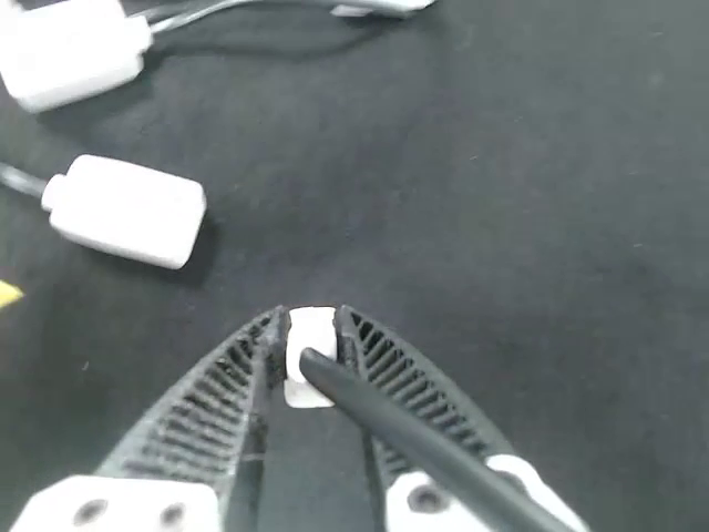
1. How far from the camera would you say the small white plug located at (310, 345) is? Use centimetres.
Around 11.9 cm.
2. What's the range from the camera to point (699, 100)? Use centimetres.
It's roughly 25.5 cm from the lens.
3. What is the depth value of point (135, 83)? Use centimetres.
22.3 cm from the camera.
